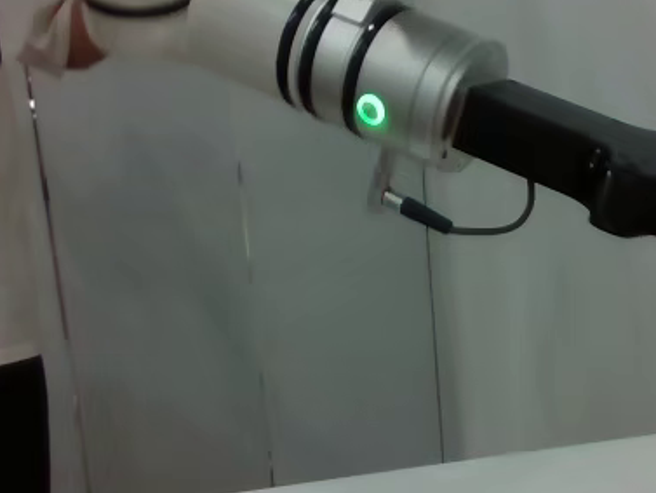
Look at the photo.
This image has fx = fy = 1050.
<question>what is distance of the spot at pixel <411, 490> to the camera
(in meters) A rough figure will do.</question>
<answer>Roughly 0.80 m.</answer>
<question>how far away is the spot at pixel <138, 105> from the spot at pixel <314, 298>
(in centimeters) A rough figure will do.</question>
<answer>Roughly 50 cm.</answer>
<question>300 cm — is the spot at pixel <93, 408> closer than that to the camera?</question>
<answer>Yes.</answer>
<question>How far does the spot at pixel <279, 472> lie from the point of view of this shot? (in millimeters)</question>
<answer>Roughly 2106 mm.</answer>
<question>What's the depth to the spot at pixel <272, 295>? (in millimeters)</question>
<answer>Roughly 2069 mm.</answer>
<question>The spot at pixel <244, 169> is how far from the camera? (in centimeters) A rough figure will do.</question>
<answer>Roughly 206 cm.</answer>
